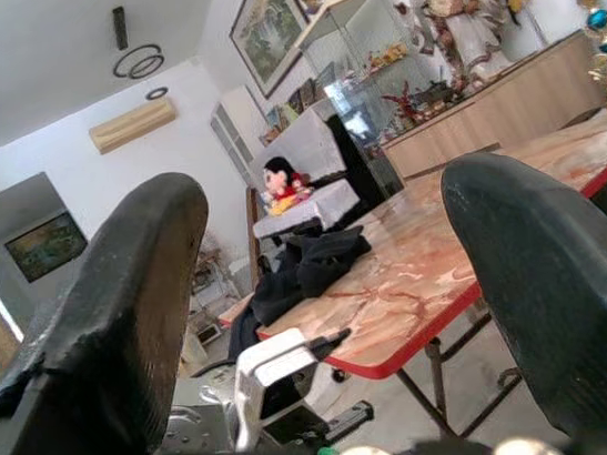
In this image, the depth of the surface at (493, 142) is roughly 137 cm.
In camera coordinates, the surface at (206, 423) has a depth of 32 cm.
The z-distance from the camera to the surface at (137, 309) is 6 cm.
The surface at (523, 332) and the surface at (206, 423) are 30 cm apart.
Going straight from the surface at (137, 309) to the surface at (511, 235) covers 6 cm.
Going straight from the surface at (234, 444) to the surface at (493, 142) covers 129 cm.
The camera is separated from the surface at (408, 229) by 97 cm.
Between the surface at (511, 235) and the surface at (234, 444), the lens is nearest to the surface at (511, 235).
